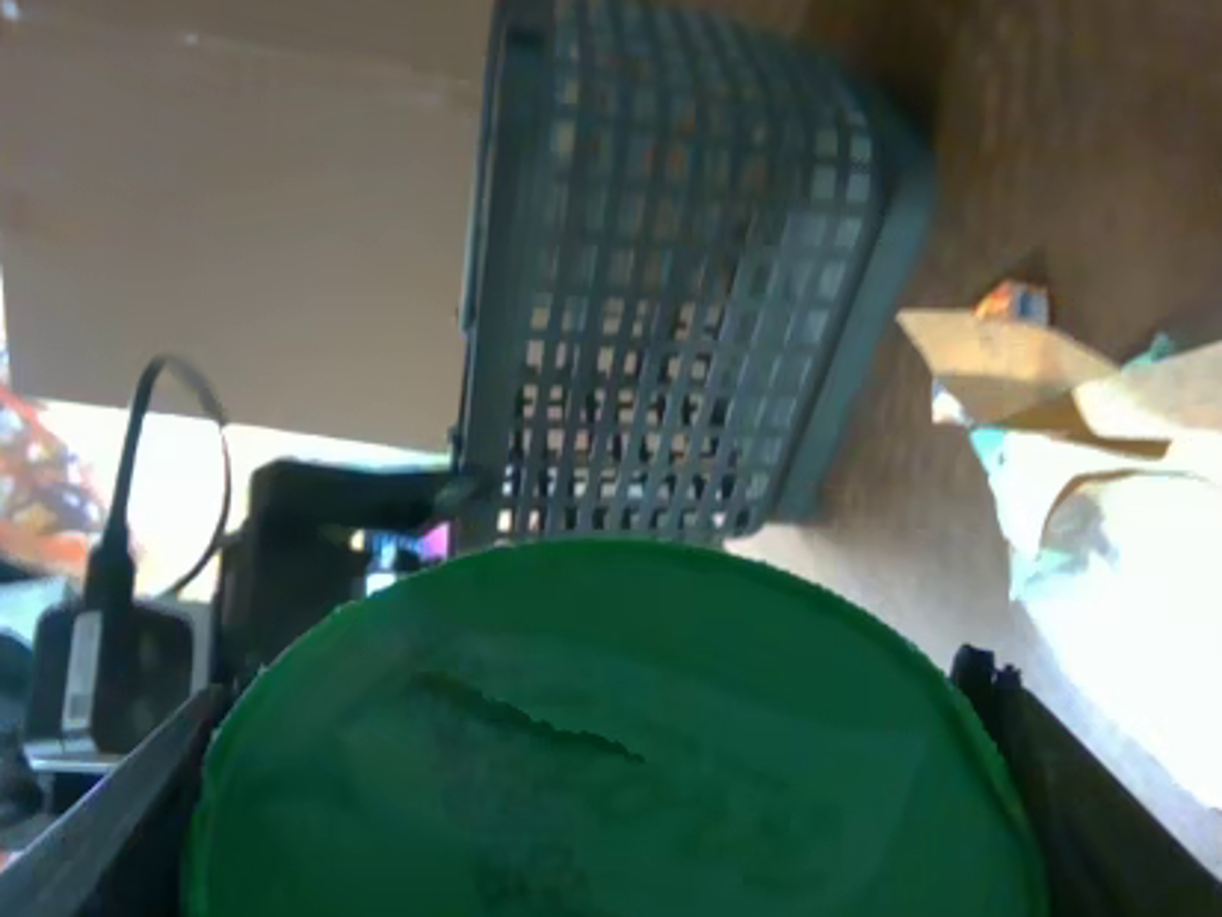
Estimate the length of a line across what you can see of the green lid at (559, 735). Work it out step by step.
True size ≈ 6.1 cm
Edges: (220, 734), (987, 737)
Apparent size = √((987 - 220)² + (737 - 734)²) = 767 px
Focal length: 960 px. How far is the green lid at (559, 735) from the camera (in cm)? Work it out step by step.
Depth = focal length · true size / apparent size = 960 · 6.1 / 767 = 7.6 cm
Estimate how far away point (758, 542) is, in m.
0.871
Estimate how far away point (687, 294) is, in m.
0.605
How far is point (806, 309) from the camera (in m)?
0.626
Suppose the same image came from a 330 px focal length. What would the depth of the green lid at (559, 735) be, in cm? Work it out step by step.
Depth = focal length · true size / apparent size = 330 · 6.1 / 767 = 2.6 cm
